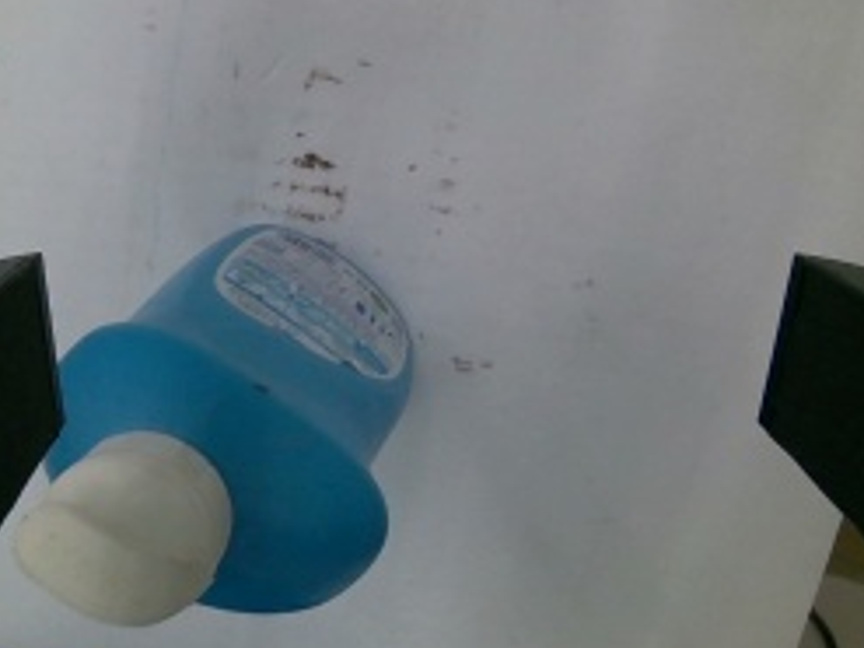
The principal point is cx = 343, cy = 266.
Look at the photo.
pos of the bottle relative to cam, x right, y up, z backward, in inches
Answer: (-0.9, -1.0, -6.1)
